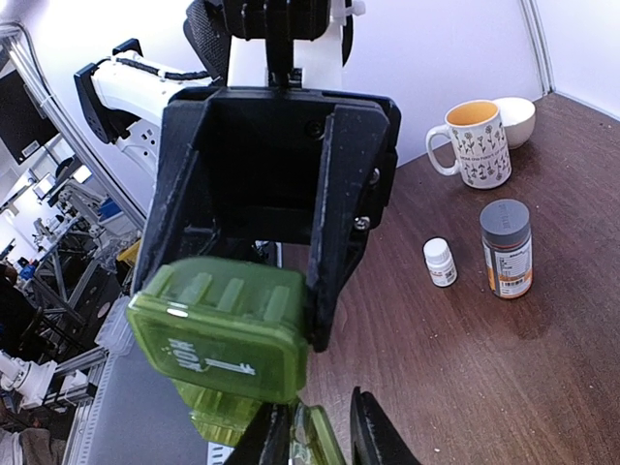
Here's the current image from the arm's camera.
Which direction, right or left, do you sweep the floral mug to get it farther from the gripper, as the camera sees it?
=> right
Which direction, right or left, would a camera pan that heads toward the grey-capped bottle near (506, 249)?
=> right
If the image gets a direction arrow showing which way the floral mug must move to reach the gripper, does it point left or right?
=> left
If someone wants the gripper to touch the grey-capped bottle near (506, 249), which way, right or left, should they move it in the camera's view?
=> right
